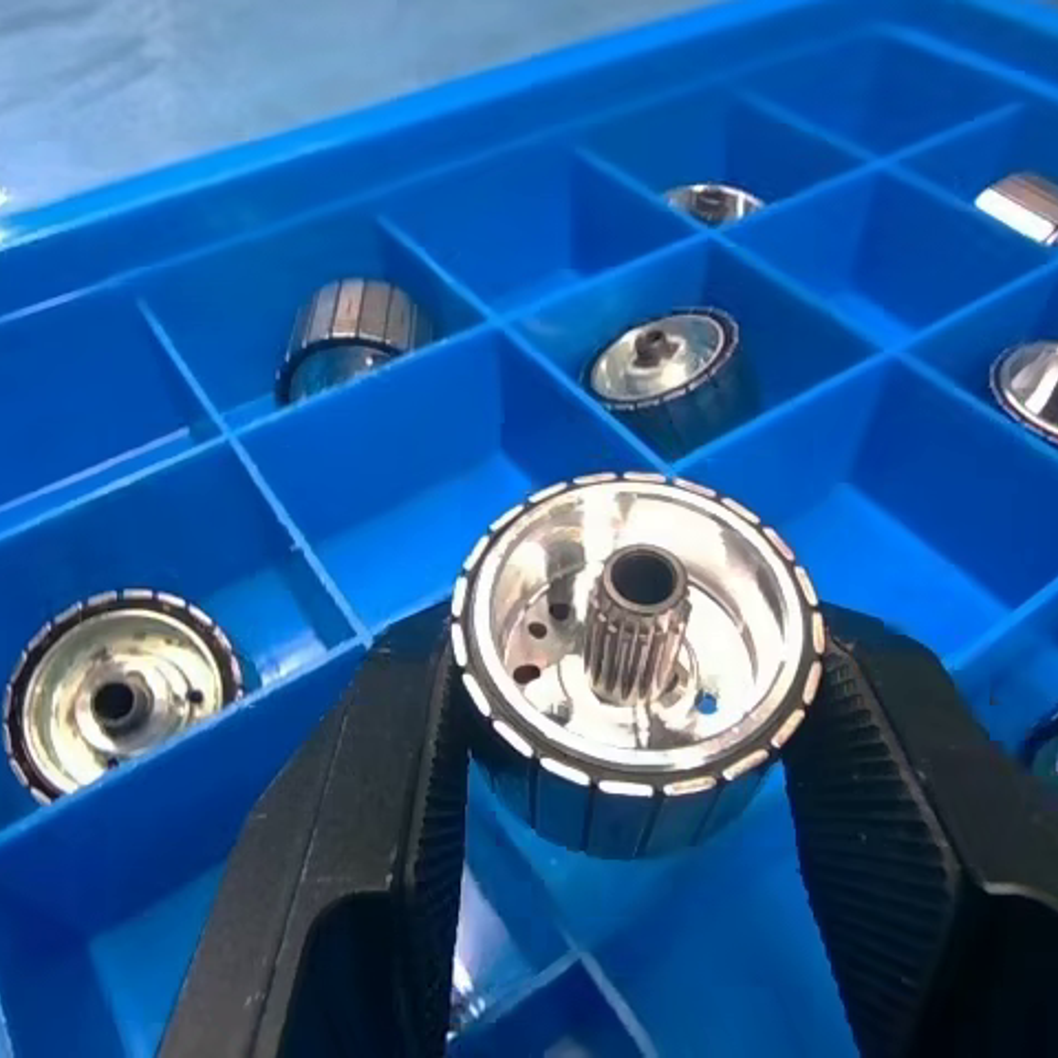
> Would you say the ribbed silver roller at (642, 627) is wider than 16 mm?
yes
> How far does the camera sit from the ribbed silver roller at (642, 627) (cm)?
8.0
